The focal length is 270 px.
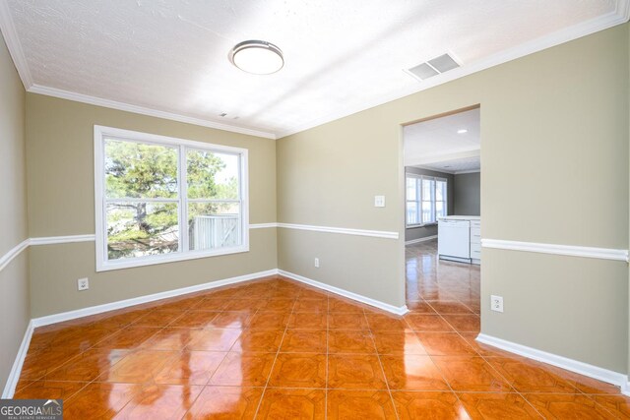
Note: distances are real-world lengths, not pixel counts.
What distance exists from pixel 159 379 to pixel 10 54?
2.63m

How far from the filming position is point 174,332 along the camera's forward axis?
254cm

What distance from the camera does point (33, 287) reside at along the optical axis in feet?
8.71

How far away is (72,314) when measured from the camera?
2842 mm

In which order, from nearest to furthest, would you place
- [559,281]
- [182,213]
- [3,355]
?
[3,355], [559,281], [182,213]

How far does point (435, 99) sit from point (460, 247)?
3.83 metres

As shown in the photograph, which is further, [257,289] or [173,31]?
[257,289]

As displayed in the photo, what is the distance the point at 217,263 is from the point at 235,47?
2.91 meters

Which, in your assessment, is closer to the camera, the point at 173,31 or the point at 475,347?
the point at 173,31

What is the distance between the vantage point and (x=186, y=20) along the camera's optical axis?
1738mm

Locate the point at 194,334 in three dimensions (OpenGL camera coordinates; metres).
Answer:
(-1.12, -1.16, -2.50)

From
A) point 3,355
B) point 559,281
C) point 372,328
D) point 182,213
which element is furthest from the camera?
point 182,213

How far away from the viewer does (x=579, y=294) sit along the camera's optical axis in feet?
6.18

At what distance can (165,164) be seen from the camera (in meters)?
3.54

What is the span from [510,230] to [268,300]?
8.76 ft

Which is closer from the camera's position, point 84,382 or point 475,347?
point 84,382

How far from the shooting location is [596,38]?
180cm

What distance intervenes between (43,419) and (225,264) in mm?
2552

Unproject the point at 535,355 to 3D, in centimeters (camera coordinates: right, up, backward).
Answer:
(169, -111, -205)

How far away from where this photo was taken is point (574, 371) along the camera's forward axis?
1892 mm

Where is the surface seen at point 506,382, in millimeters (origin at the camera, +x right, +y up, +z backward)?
(1284, -1155, -1801)

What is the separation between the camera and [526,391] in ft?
5.59

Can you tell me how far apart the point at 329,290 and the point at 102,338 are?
2.48m
